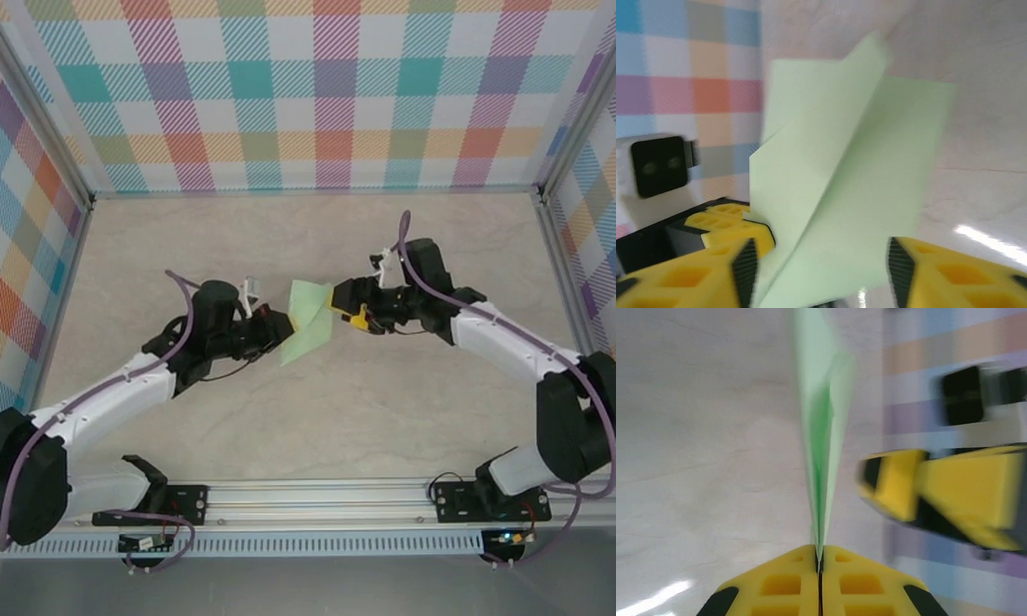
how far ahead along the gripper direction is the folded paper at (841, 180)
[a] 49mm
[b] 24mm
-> [a] 49mm
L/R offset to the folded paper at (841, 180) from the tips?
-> Right 11mm
